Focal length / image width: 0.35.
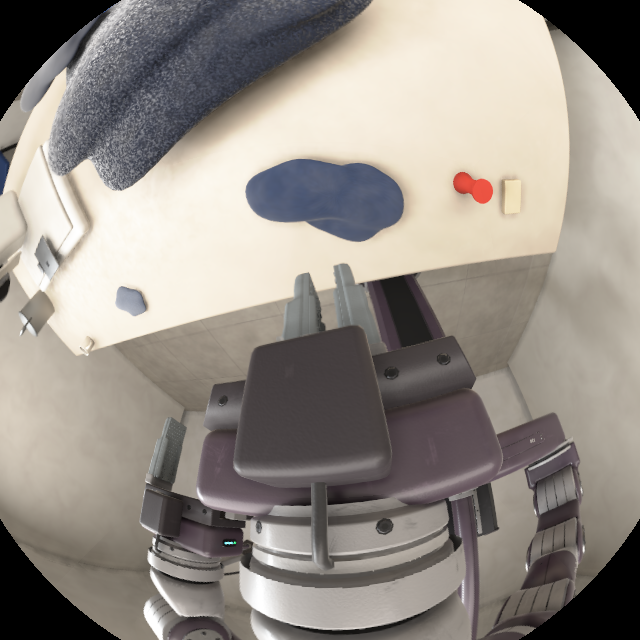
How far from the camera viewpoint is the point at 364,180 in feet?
1.220

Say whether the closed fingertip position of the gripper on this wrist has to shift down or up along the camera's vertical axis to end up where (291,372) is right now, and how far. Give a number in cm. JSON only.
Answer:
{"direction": "down", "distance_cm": 3.6}

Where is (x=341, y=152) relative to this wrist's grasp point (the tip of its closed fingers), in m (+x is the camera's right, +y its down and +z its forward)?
(0.037, -0.299, 0.198)

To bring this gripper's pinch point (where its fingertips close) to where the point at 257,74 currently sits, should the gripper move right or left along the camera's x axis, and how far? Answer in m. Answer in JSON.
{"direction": "left", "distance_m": 0.098}

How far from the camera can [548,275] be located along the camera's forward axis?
126.2 cm

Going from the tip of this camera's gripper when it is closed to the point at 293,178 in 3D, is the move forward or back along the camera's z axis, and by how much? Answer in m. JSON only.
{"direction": "forward", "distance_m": 0.217}

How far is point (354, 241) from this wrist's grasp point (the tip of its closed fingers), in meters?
0.369

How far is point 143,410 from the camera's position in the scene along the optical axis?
225.2cm

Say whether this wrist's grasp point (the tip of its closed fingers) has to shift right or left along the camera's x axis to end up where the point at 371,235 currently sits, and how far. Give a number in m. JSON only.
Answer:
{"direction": "right", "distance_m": 0.108}

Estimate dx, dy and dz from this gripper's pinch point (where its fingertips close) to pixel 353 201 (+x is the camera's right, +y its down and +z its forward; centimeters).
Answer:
(6.1, -20.8, 24.4)

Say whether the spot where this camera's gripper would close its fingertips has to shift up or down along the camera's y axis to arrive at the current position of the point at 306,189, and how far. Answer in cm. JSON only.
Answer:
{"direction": "up", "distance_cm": 22.8}

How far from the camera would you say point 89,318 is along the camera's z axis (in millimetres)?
663

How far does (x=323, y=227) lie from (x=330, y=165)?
140 mm

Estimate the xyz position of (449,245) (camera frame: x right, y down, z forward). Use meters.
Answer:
(0.321, -0.185, 0.480)

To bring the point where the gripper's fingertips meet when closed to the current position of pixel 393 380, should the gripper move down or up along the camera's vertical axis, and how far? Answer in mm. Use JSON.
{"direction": "down", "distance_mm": 43}

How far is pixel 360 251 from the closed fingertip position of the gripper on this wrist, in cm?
38.6

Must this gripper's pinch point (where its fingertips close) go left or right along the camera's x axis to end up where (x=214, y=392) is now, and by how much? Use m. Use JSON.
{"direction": "left", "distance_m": 0.046}

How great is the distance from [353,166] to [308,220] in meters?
0.147

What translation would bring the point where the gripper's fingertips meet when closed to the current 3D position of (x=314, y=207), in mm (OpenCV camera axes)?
(-15, -200, 258)

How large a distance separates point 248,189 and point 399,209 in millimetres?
311
